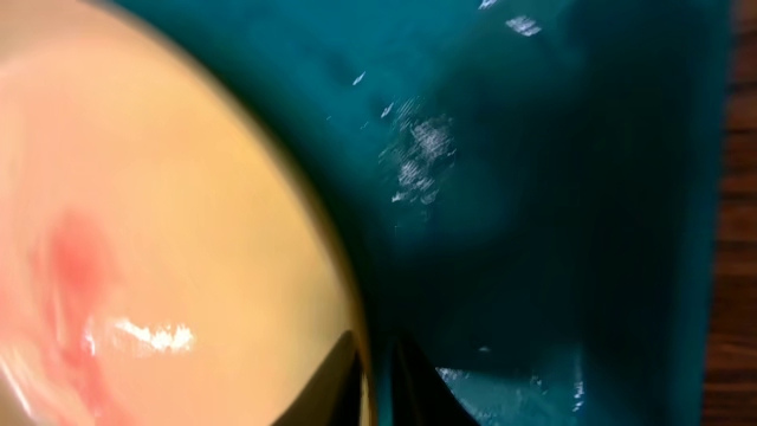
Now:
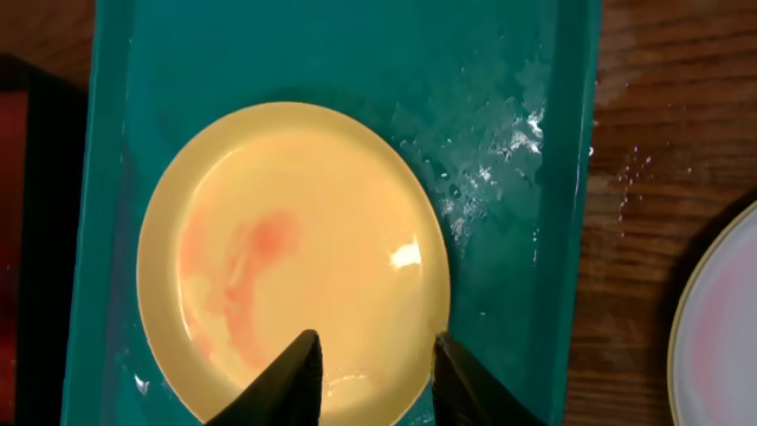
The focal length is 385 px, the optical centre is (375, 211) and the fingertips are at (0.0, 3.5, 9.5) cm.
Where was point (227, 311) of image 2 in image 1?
[76, 384]
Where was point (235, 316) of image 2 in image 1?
[88, 389]
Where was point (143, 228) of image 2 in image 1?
out of view
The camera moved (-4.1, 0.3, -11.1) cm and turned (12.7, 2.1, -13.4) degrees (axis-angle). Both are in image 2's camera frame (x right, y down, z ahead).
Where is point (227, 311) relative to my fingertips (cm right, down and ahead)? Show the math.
Same point in image 1: (76, 384)
Lens distortion: small
Without the rotation = (76, 384) rotated by (-12.7, -2.1, 13.4) degrees = (-33, 414)
Parallax in x = -33 - 227 = -260 px
Pixels from centre = -33 - 375 = -408 px
Depth = (focal length * move right - pixels from centre * move ahead) / parallax = (385 * (-4.1) - (-408) * (-11.1)) / (-260) = (-1578.5 - 4528.8) / (-260) = -6107.3 / (-260) = 23.5 cm
Right of the camera = (x - centre x) * depth / focal length = (227 - 375) * 23.5 / 385 = -9.0 cm
Down from the camera = (y - centre y) * depth / focal length = (311 - 211) * 23.5 / 385 = 6.1 cm
From the fingertips = (right, down, depth) - fingertips = (-9.0, 6.1, 23.5) - (0.0, 3.5, 9.5) = (-9.0, 2.6, 14.0) cm
Between the fingers? no
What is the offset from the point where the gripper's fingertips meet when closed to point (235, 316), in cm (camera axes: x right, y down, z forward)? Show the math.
Same point in image 1: (88, 389)
Lens distortion: small
Without the rotation = (88, 389) rotated by (-12.7, -2.1, 13.4) degrees = (-22, 424)
Parallax in x = -22 - 235 = -257 px
Pixels from centre = -22 - 375 = -397 px
Depth = (focal length * move right - pixels from centre * move ahead) / parallax = (385 * (-4.1) - (-397) * (-11.1)) / (-257) = (-1578.5 - 4406.7) / (-257) = -5985.2 / (-257) = 23.3 cm
Right of the camera = (x - centre x) * depth / focal length = (235 - 375) * 23.3 / 385 = -8.5 cm
Down from the camera = (y - centre y) * depth / focal length = (316 - 211) * 23.3 / 385 = 6.4 cm
From the fingertips = (right, down, depth) - fingertips = (-8.5, 6.4, 23.3) - (0.0, 3.5, 9.5) = (-8.5, 2.9, 13.8) cm
Between the fingers? no
